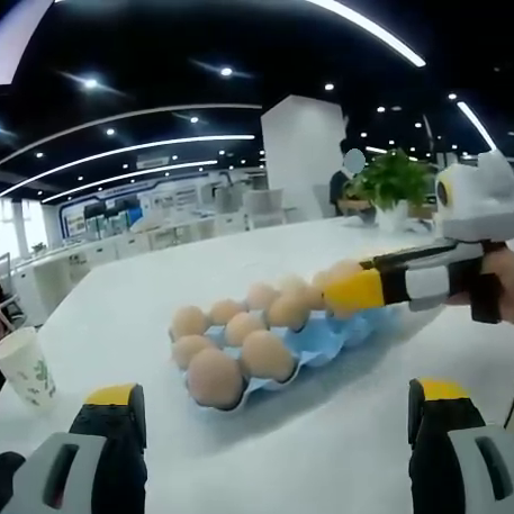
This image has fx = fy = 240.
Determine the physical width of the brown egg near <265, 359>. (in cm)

approximately 4cm

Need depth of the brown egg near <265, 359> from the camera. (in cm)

approximately 17cm

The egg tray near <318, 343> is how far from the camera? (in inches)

approximately 9in

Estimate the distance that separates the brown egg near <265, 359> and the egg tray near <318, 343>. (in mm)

approximately 69mm

